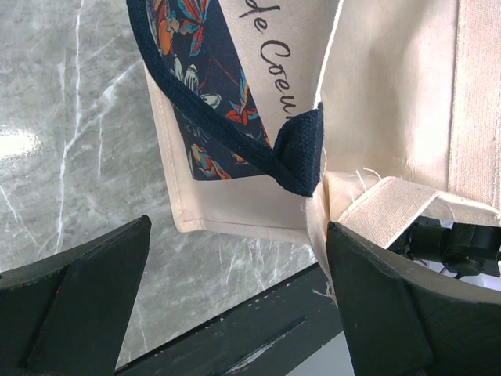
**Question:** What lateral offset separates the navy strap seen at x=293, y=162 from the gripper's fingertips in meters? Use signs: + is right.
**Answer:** +0.025

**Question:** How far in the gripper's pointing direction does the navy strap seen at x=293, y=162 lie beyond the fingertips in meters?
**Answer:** 0.013

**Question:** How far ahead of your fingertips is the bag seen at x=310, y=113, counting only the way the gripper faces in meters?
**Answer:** 0.023

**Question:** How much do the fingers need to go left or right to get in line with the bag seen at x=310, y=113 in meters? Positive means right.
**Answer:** +0.031

